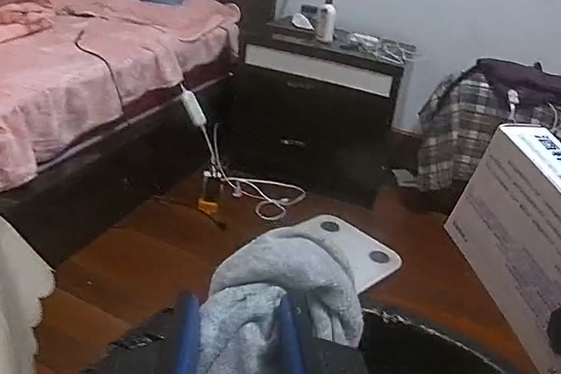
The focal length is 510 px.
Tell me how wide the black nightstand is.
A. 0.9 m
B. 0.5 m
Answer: B
